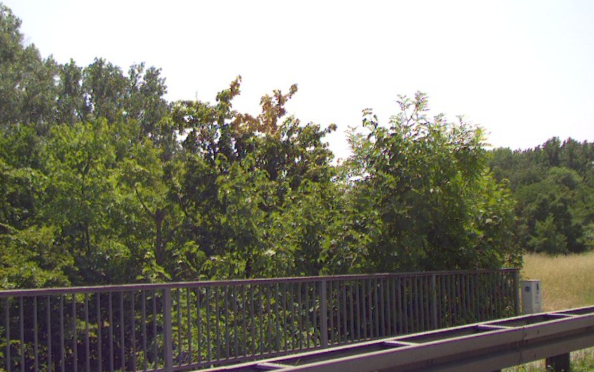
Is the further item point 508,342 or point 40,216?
point 40,216

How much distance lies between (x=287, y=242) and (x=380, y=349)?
2223mm

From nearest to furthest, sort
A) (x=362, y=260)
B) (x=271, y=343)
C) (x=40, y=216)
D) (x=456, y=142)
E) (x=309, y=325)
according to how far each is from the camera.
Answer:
1. (x=271, y=343)
2. (x=309, y=325)
3. (x=362, y=260)
4. (x=456, y=142)
5. (x=40, y=216)

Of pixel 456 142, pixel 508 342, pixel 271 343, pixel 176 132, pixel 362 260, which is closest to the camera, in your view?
pixel 508 342

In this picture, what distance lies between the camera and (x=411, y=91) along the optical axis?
12.1 m

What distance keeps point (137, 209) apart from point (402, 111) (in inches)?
239

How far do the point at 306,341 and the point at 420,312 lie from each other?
2.61 m

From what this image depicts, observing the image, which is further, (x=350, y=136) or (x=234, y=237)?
(x=350, y=136)

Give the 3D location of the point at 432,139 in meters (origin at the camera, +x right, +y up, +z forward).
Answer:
(1.98, 0.64, 10.87)

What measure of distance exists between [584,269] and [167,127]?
1989 centimetres

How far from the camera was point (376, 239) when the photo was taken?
10.5m

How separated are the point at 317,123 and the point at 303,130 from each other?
0.62 m

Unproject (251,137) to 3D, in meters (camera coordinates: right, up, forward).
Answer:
(-1.05, 1.05, 15.87)

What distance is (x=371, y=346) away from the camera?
411 inches

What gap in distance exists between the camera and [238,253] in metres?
10.1

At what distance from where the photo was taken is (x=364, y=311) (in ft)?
36.4

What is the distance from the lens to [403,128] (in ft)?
38.6

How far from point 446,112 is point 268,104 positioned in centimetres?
393

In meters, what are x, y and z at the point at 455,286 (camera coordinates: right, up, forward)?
(2.46, -1.55, 11.46)

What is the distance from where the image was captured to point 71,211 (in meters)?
13.1

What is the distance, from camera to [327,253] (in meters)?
10.3

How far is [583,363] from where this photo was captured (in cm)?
756

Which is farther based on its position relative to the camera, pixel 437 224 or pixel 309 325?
pixel 437 224
